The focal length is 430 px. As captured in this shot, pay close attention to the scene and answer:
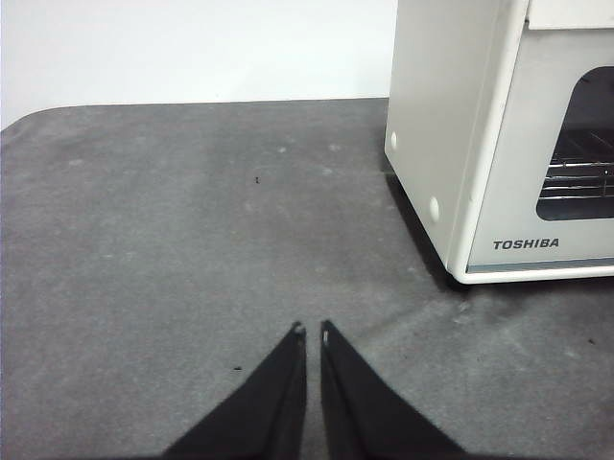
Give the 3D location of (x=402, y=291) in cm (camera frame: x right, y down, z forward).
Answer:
(6.2, 4.3, 30.5)

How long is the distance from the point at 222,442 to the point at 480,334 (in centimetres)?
23.7

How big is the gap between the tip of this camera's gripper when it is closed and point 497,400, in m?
0.16

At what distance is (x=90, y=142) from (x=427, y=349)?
0.47 meters

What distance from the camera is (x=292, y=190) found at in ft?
1.42

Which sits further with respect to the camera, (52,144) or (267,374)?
(52,144)

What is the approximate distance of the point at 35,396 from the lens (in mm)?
235

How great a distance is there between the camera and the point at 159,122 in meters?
0.60

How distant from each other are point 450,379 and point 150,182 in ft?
1.12

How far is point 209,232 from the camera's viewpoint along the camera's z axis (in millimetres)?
370

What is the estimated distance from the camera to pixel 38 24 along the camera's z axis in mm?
592

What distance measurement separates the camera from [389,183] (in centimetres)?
44.4

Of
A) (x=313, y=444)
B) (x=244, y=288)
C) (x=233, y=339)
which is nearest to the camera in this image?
(x=313, y=444)

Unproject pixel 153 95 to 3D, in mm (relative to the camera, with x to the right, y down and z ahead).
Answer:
(-241, -204, 659)

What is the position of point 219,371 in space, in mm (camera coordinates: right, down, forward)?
(-54, 81, 249)

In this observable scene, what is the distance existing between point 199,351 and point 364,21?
543 mm

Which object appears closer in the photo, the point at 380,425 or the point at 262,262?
the point at 380,425

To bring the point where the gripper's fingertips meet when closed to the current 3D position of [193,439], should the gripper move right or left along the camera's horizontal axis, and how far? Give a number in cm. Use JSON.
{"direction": "left", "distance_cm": 2.0}

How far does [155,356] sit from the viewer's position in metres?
0.26

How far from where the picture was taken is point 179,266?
1.082 feet

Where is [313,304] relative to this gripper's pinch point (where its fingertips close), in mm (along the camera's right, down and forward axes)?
(-2, 21, 172)

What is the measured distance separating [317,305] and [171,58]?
0.50m

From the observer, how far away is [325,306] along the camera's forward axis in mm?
294

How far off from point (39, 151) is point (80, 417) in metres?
0.40

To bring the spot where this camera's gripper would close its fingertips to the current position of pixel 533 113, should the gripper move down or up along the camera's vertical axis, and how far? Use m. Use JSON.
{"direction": "up", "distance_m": 0.088}

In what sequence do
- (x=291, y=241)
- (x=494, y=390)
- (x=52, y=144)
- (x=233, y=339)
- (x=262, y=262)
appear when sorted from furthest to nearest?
(x=52, y=144), (x=291, y=241), (x=262, y=262), (x=233, y=339), (x=494, y=390)
